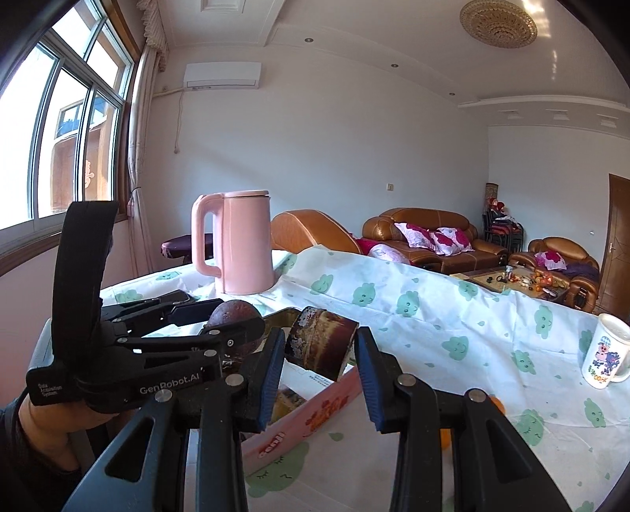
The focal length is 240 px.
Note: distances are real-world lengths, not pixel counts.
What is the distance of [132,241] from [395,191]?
304.0 centimetres

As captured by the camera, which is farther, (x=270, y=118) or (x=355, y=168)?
(x=355, y=168)

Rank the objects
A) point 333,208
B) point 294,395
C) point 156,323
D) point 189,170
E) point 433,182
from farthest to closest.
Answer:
point 433,182 → point 333,208 → point 189,170 → point 294,395 → point 156,323

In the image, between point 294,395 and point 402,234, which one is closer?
point 294,395

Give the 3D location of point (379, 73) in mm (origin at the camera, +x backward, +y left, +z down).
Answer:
(-2366, -829, -2656)

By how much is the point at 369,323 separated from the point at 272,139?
7.943ft

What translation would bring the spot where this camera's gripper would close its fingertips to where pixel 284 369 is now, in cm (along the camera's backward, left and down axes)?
(-15.0, 4.3, 8.4)

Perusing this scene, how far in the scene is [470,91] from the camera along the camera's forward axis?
7.754ft

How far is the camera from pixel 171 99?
1675 millimetres

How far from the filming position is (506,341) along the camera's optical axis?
311mm

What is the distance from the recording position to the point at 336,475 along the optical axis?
145 millimetres

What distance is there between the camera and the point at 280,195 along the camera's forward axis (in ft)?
8.041

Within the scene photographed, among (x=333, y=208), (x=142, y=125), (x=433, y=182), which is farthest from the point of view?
(x=433, y=182)

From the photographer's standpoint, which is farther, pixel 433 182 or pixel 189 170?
pixel 433 182

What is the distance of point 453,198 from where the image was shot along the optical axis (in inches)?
131.52

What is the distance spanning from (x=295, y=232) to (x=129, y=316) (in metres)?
1.426

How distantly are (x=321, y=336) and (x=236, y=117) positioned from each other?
263.9 cm

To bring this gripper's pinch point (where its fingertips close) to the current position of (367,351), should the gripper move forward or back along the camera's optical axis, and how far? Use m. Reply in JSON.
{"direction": "back", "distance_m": 0.036}

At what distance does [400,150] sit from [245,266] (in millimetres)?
3077

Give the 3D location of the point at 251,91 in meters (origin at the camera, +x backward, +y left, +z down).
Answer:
(-1.975, 0.705, -1.915)

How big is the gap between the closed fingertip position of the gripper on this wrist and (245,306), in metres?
0.085

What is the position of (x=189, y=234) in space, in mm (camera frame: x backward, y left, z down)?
(-2187, 1298, -377)

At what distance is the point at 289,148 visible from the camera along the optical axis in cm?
232.8

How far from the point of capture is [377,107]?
2.519m

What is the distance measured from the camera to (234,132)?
2072 millimetres

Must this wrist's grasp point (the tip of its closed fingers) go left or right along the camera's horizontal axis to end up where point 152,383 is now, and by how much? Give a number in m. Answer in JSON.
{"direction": "left", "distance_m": 0.078}

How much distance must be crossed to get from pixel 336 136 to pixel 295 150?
529 millimetres
